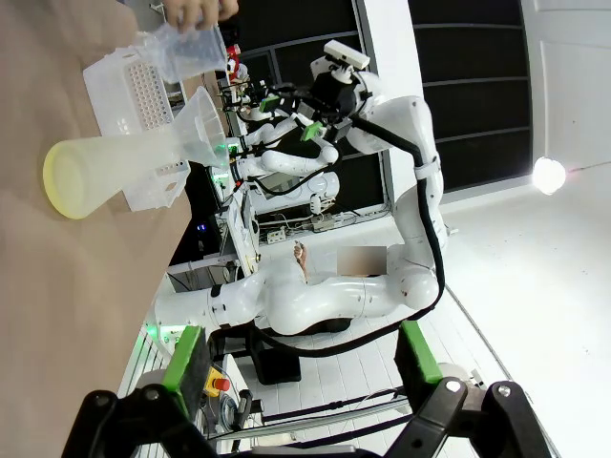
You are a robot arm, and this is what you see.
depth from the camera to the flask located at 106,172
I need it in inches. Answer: 14.3 in
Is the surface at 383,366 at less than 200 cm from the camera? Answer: nope
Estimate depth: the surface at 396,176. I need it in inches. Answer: 190.5 in
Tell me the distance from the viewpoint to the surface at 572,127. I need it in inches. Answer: 151.1 in
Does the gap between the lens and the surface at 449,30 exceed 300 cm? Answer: yep
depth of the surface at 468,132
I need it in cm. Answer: 466.6 cm
